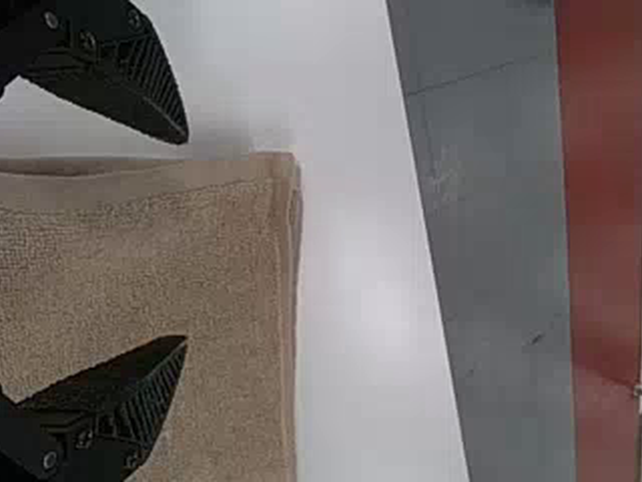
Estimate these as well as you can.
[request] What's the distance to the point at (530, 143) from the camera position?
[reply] ~1663 mm
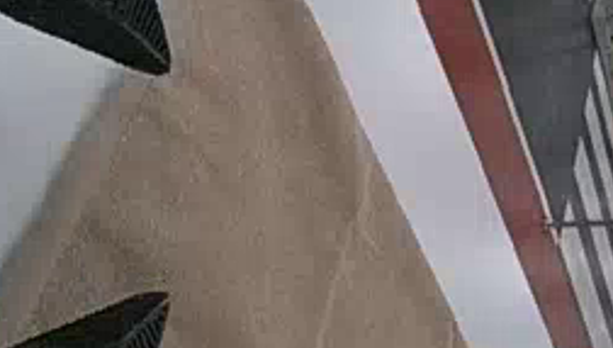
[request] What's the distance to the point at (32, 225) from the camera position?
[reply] ~242 mm
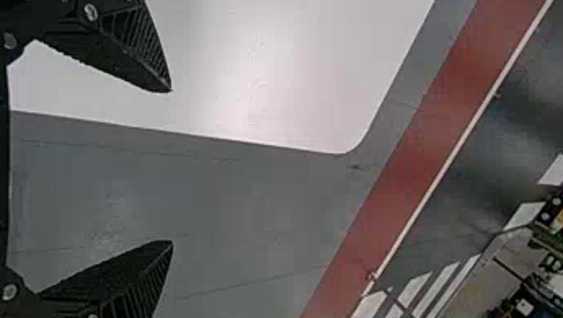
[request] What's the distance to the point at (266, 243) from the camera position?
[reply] ~1886 mm
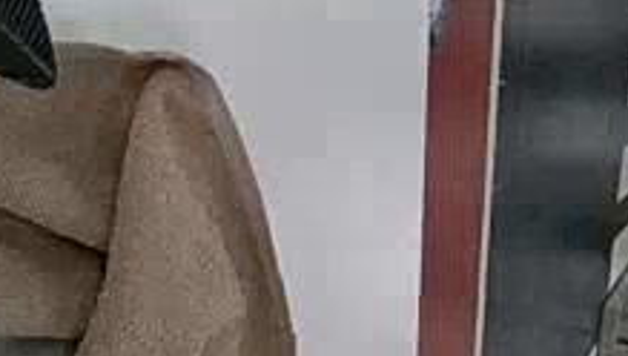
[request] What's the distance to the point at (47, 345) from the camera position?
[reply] ~271 mm
